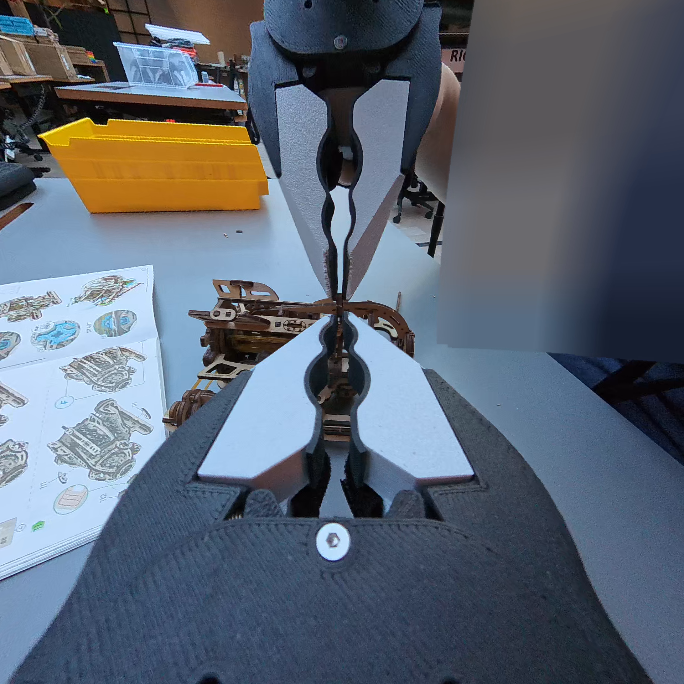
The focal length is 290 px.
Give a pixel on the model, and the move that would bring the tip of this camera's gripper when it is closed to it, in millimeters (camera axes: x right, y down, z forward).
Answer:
[259,333], offset (-50, 9, 22)

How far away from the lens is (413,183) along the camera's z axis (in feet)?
9.499

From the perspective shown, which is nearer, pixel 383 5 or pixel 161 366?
pixel 383 5

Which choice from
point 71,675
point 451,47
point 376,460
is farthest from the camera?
point 451,47

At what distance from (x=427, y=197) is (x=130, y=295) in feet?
10.820

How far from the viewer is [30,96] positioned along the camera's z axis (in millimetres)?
3034

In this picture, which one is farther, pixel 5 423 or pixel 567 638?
pixel 5 423

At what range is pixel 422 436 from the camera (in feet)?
0.240

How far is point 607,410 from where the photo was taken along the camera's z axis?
24.1 cm

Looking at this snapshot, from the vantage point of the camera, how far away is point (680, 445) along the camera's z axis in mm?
215

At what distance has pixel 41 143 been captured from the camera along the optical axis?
11.390ft

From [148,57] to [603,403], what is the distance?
103.58 inches

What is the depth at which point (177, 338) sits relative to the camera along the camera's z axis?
0.867 ft

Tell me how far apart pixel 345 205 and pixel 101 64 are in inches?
296.93

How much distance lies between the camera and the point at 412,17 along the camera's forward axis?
4.95 inches

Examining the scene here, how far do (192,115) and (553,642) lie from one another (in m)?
1.936

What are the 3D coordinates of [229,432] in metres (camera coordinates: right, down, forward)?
(-0.029, 0.024, 0.075)

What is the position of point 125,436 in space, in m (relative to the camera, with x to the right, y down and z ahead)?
(-0.141, 0.062, 0.188)
